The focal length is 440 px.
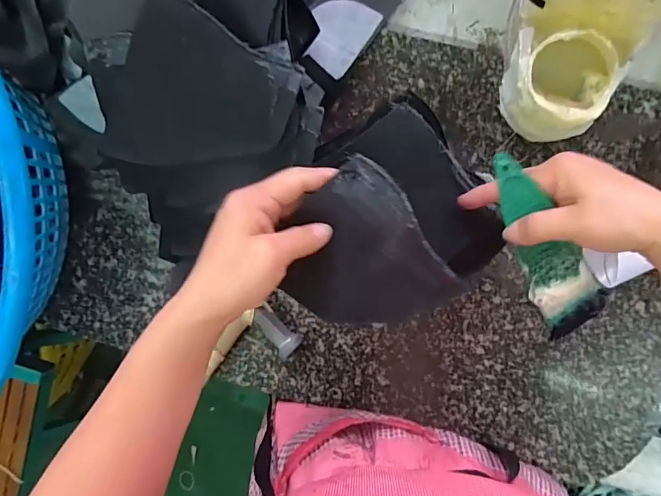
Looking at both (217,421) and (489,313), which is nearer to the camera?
(489,313)

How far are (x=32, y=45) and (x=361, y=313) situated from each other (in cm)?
34.6

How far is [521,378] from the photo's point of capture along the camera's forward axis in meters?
0.433

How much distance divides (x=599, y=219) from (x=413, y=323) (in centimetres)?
22.8

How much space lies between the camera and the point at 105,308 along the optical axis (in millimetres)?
504

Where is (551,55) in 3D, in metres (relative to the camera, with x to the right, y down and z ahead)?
(0.187, -0.163, 0.365)

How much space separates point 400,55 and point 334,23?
0.216ft

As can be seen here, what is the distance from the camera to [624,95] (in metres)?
0.379

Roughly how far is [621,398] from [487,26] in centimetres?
38.1

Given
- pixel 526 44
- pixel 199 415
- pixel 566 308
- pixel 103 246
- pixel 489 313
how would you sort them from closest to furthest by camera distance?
pixel 566 308 < pixel 526 44 < pixel 489 313 < pixel 103 246 < pixel 199 415

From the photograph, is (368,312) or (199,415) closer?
(368,312)

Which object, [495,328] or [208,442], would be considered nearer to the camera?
[495,328]

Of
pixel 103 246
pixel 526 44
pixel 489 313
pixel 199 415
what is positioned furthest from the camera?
pixel 199 415

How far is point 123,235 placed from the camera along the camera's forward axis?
486mm

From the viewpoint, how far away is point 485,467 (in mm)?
366

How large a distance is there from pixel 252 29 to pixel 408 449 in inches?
14.38

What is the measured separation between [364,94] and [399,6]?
0.296 ft

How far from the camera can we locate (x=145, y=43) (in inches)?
13.49

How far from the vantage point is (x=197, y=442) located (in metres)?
1.410

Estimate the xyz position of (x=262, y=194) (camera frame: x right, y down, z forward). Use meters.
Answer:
(-0.040, -0.032, 0.272)

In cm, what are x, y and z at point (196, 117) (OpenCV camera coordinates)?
(-11.0, -10.8, 37.6)

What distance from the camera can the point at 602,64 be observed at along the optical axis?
35.2 cm

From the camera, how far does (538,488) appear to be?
0.378 m
